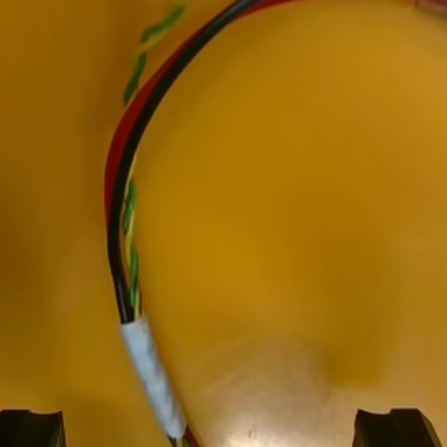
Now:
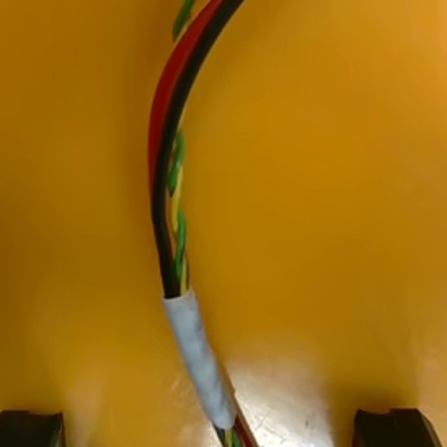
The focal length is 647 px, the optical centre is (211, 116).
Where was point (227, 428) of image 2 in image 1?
[178, 436]
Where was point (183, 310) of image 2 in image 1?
[137, 334]
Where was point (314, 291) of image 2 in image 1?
[250, 316]
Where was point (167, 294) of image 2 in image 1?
[122, 320]
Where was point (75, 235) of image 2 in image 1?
[46, 269]
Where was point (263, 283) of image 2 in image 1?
[207, 309]
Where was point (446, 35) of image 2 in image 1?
[353, 100]
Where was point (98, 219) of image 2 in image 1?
[65, 255]
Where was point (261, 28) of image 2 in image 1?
[197, 96]
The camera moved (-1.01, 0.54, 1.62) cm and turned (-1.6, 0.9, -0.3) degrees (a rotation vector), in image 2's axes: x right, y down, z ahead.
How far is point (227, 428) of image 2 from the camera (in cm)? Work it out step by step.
In image 1: (178, 436)
Lens distortion: small
Corrected for the turn = (178, 436) rotated by (1.6, -0.9, 0.3) degrees = (167, 414)
Disparity in x = 167 - 227 = -60 px
Pixels from centre = 167 - 211 = -44 px
Depth = (focal length * move right - pixels from centre * move ahead) / disparity = (647 * (-1.01) - (-44) * 1.62) / (-60) = (-653.47 - (-71.28)) / (-60) = -582.19 / (-60) = 9.7 cm
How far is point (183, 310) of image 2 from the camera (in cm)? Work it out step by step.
In image 1: (137, 334)
Lens distortion: small
Corrected for the turn = (137, 334) rotated by (1.6, -0.9, 0.3) degrees = (126, 314)
Disparity in x = 126 - 183 = -57 px
Pixels from centre = 126 - 211 = -85 px
Depth = (focal length * move right - pixels from centre * move ahead) / disparity = (647 * (-1.01) - (-85) * 1.62) / (-57) = (-653.47 - (-137.7)) / (-57) = -515.77 / (-57) = 9.0 cm
